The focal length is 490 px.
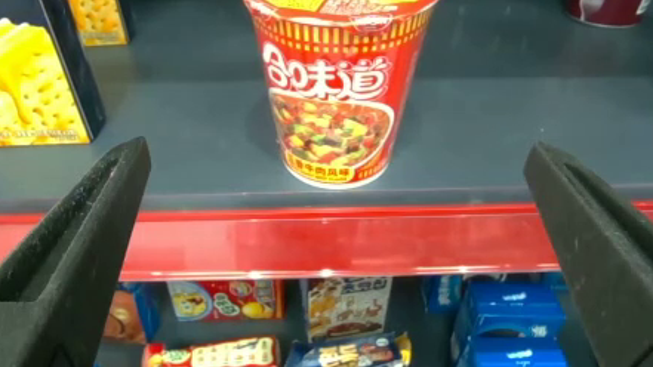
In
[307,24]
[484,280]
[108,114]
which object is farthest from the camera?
[484,280]

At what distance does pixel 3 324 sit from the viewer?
0.226 ft

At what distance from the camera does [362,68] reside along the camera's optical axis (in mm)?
201

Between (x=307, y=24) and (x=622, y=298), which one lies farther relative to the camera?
(x=307, y=24)

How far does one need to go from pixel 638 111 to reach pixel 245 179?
0.250 metres

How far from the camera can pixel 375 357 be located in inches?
17.40

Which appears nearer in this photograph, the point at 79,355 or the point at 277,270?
the point at 79,355

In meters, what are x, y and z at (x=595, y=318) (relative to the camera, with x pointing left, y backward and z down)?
(-0.053, -0.098, 0.027)

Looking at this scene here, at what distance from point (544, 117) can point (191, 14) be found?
0.979ft

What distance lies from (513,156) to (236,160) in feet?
0.505

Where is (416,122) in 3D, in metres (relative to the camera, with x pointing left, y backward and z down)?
(-0.055, -0.299, -0.038)

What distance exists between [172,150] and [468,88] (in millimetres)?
197

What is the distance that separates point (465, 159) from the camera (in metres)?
0.273

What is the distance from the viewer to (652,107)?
320 mm

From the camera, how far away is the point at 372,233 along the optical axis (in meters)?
0.252

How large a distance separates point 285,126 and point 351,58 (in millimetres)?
56

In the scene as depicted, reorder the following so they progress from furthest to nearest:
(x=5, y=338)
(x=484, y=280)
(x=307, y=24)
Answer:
(x=484, y=280) → (x=307, y=24) → (x=5, y=338)

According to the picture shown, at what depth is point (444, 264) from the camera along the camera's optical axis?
26.7cm

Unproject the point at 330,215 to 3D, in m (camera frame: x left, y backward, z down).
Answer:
(-0.002, -0.246, 0.016)

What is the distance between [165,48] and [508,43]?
0.267 m

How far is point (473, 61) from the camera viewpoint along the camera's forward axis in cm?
36.1

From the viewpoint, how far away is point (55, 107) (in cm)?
26.1

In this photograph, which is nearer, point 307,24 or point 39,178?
point 307,24
